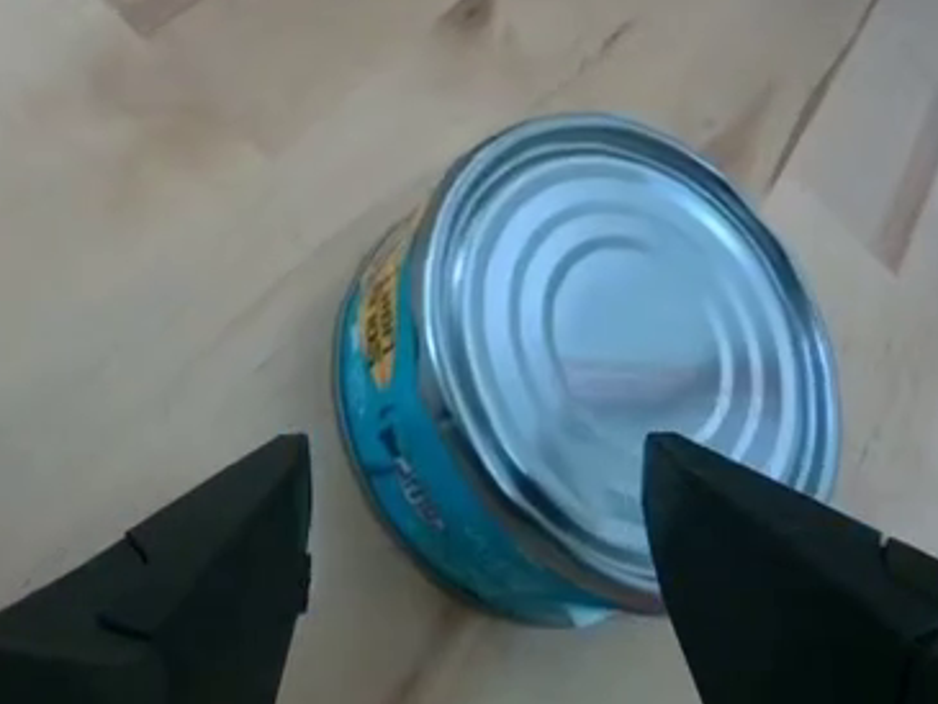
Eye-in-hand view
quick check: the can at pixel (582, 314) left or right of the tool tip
Right.
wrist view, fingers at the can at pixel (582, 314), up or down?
Up.
